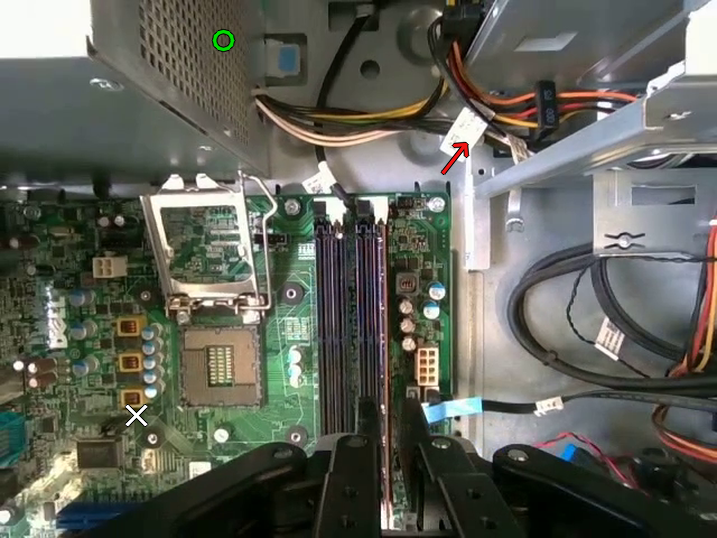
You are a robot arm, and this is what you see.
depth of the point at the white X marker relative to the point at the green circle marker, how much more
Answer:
by 6.9 centimetres
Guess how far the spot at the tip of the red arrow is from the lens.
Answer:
Estimated at 19.6 centimetres.
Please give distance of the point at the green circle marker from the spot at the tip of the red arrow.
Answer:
The distance is about 10.6 centimetres.
